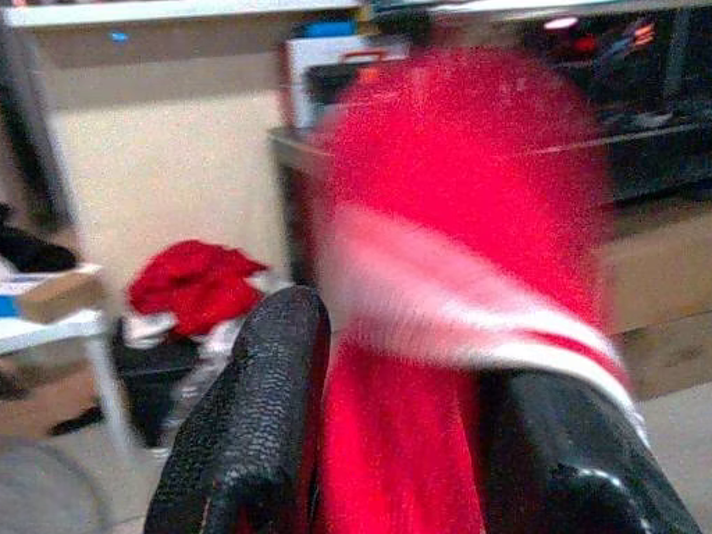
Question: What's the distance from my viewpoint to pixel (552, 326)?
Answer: Pixel (552, 326) sits about 68 mm away.

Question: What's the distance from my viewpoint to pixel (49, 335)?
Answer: Pixel (49, 335) sits about 1051 mm away.

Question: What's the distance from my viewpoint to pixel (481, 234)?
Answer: Pixel (481, 234) sits about 77 mm away.

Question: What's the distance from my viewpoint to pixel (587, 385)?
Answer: Pixel (587, 385) sits about 64 mm away.

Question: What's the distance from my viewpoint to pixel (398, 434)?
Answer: Pixel (398, 434) sits about 75 mm away.

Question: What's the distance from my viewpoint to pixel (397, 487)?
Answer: Pixel (397, 487) sits about 73 mm away.

